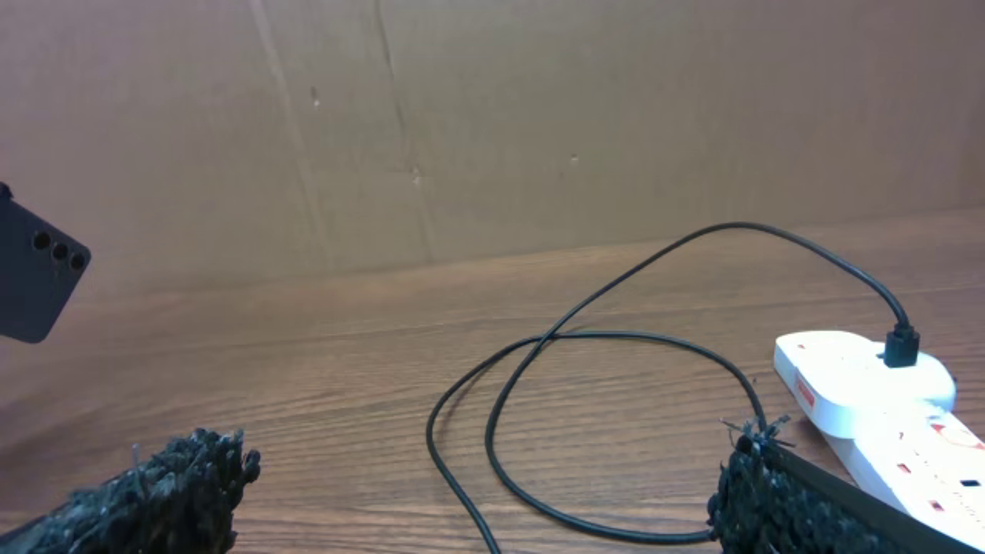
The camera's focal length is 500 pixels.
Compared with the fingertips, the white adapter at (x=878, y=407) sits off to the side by 20.6 centimeters right.
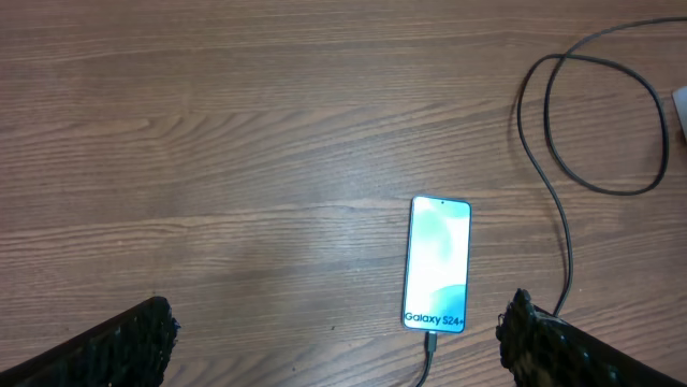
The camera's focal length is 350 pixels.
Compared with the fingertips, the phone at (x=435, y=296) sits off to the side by 10.8 centimeters right.
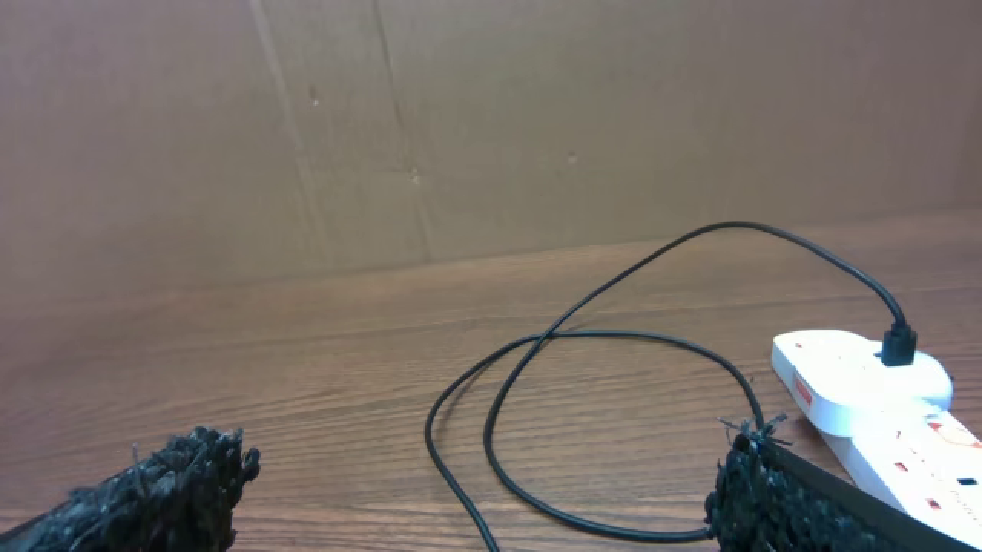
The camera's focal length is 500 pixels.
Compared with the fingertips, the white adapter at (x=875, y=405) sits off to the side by 20.5 centimeters right.
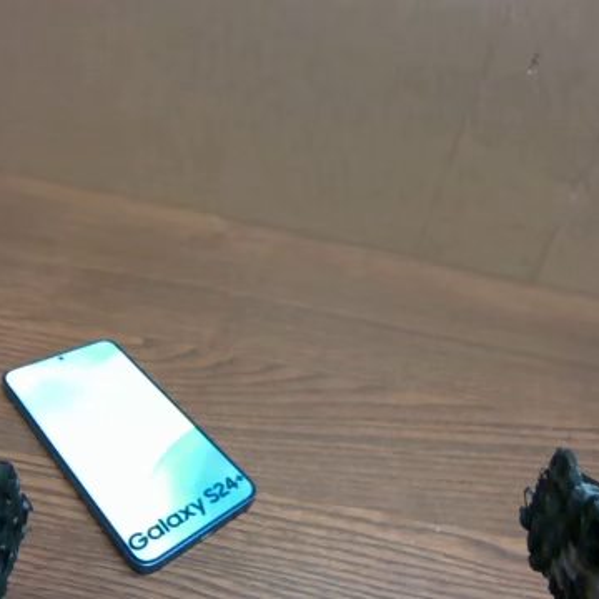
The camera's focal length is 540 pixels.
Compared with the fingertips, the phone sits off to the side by 6.5 centimeters left.
